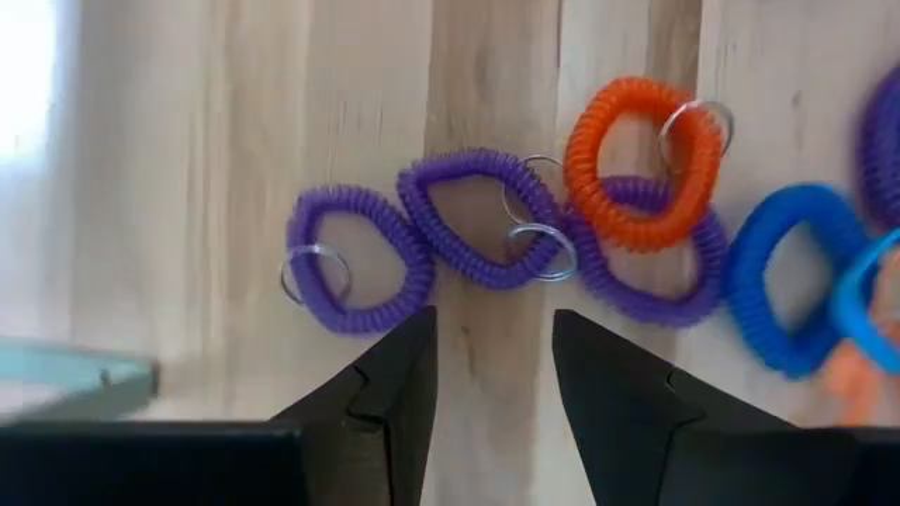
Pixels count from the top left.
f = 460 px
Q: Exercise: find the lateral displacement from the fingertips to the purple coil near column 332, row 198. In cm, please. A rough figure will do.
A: Left 5 centimetres
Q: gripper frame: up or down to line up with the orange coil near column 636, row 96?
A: Up
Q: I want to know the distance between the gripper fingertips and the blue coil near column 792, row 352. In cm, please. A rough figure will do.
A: 10 centimetres
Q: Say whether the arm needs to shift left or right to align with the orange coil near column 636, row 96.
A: Right
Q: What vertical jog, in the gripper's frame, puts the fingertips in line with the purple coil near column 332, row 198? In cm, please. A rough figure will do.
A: Up 2 centimetres
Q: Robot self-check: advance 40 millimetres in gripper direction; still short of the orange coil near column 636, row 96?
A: Yep
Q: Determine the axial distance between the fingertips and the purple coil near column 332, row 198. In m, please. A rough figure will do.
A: 0.06 metres
